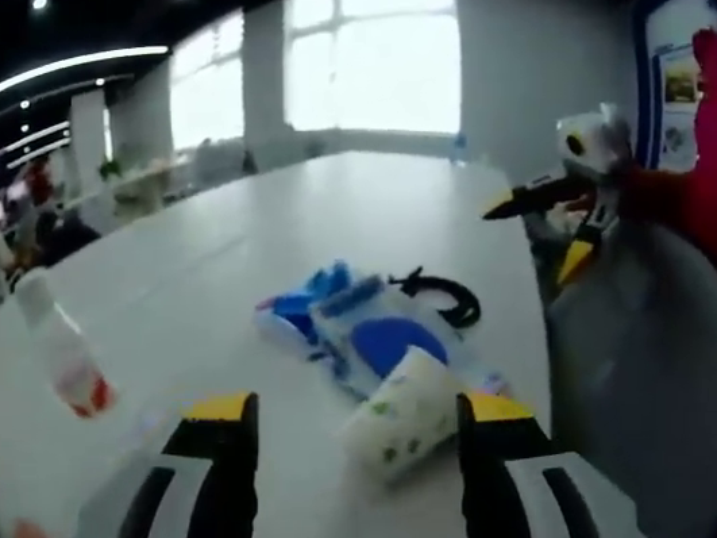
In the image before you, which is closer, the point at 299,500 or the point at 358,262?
the point at 299,500

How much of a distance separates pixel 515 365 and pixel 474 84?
2403mm

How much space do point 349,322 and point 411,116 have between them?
2442 mm

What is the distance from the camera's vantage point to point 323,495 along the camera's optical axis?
0.518ft

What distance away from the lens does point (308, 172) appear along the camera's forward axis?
128.4 centimetres

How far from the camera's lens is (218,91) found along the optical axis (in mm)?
2872

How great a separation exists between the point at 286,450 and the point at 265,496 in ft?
0.148

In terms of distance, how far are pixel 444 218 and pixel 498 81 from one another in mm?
1990

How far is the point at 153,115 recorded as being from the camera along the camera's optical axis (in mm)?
3462

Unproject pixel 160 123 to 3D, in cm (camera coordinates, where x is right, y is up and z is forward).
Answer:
(-329.9, 244.8, 347.9)

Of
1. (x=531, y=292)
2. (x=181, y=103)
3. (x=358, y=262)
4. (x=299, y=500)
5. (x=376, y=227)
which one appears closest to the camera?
(x=299, y=500)

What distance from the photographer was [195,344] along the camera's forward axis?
0.297 m

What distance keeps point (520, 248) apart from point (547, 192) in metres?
0.306

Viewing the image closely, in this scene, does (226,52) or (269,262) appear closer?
(269,262)

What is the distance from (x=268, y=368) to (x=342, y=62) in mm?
2867

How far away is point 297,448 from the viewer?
0.636 feet

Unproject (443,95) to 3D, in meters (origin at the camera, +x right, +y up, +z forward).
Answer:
(0.722, 1.474, 2.038)

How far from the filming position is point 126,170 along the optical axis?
94.79 inches

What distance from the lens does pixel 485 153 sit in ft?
6.850

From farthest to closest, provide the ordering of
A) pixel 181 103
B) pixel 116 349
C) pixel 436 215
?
pixel 181 103
pixel 436 215
pixel 116 349

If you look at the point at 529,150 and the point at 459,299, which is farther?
the point at 529,150

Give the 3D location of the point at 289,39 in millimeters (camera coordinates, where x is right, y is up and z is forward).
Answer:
(-726, 2450, 2275)

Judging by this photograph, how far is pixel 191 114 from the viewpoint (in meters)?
3.198
